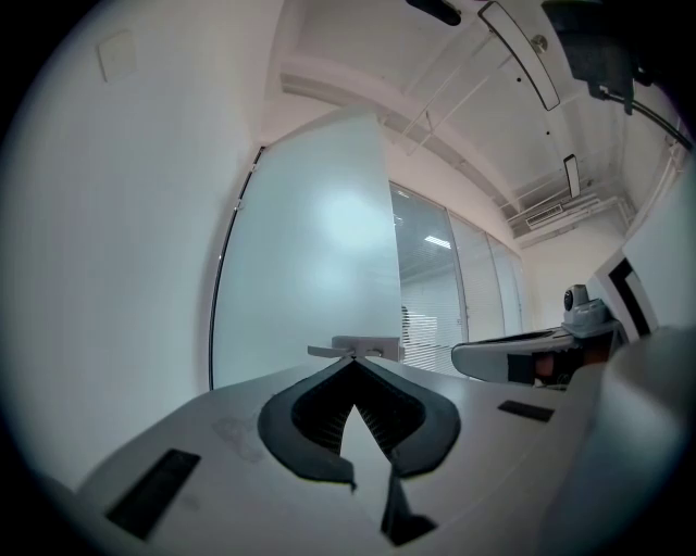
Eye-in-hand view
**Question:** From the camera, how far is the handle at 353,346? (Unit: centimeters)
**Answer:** 38.3 cm.

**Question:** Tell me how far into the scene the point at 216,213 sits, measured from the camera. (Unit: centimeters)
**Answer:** Its depth is about 69.8 cm.

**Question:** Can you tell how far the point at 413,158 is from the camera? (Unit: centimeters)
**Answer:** Estimated at 174.9 cm.

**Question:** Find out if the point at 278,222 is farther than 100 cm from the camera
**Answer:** No.

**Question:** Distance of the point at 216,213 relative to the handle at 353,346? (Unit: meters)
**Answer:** 0.931 m or so.

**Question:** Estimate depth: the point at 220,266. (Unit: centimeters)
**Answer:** Around 73.7 cm.

